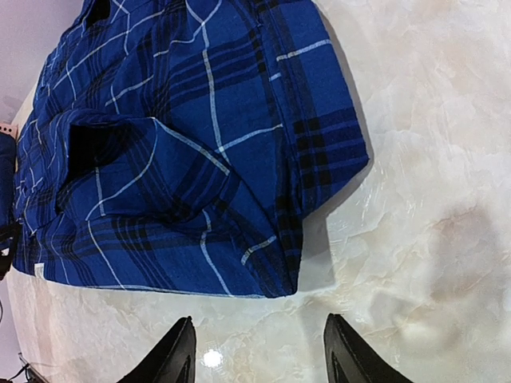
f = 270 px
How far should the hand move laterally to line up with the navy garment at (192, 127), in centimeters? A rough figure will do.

Approximately 4cm left.

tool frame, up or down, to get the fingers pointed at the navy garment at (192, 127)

Shift up.

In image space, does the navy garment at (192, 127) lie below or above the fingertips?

In the image, the navy garment at (192, 127) is above the fingertips.

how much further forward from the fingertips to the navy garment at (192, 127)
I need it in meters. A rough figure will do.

About 0.12m.

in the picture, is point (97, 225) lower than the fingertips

No.

